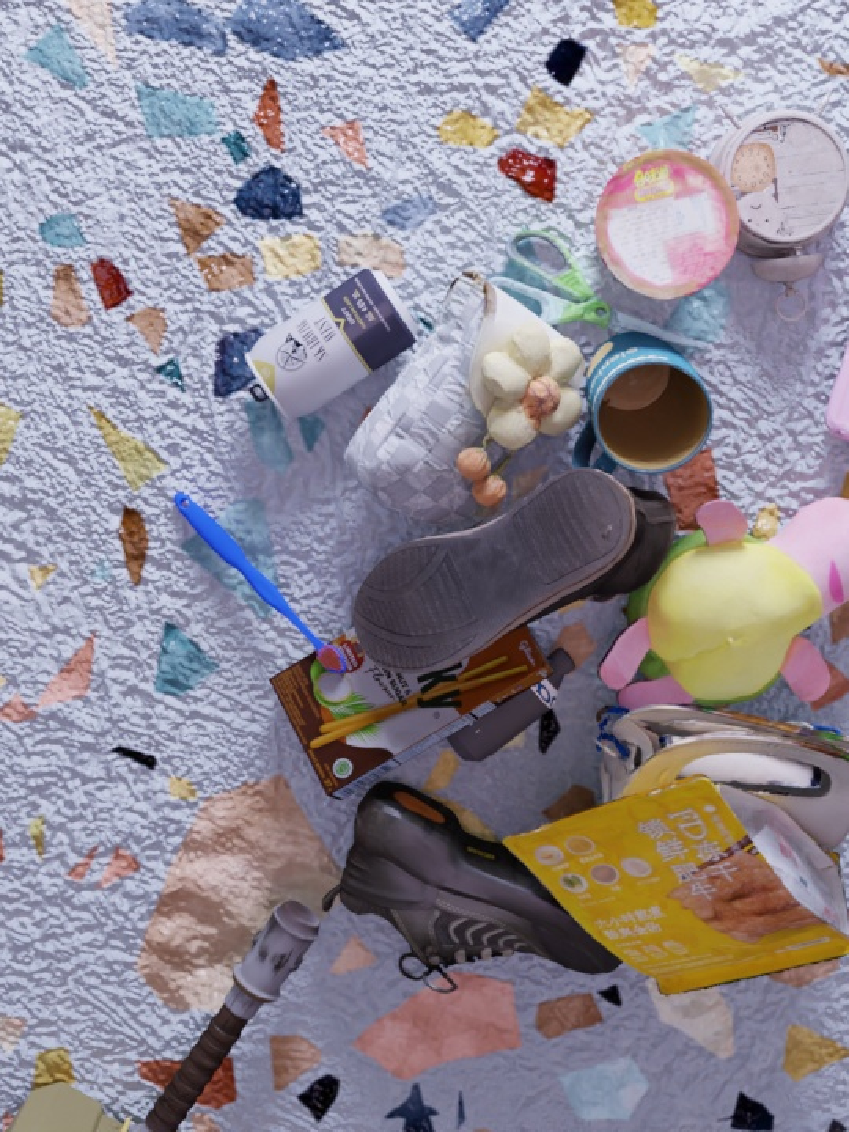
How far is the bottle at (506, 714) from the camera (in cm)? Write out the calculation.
Endpoints: (462, 760), (576, 664)
True size ~ 11.2 cm
Apparent size = sqrt((576 - 462)**2 + (760 - 664)**2) = 149 px
Focal length ~ 1440 px
Distance = focal length * true size / apparent size = 1440 * 11.2 / 149 = 108.2 cm
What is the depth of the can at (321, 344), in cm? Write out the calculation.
Endpoints: (258, 392), (399, 302)
True size ~ 11.9 cm
Apparent size = sqrt((399 - 258)**2 + (392 - 302)**2) = 167 px
Distance = focal length * true size / apparent size = 1440 * 11.9 / 167 = 102.6 cm
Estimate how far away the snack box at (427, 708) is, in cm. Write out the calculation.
Endpoints: (308, 762), (531, 633)
True size ~ 19.1 cm
Apparent size = sqrt((531 - 308)**2 + (762 - 633)**2) = 258 px
Distance = focal length * true size / apparent size = 1440 * 19.1 / 258 = 106.6 cm
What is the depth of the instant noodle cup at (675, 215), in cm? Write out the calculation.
Endpoints: (667, 149), (667, 300)
True size ~ 10.5 cm
Apparent size = 300 - 149 = 151 px
Distance = focal length * true size / apparent size = 1440 * 10.5 / 151 = 100.1 cm
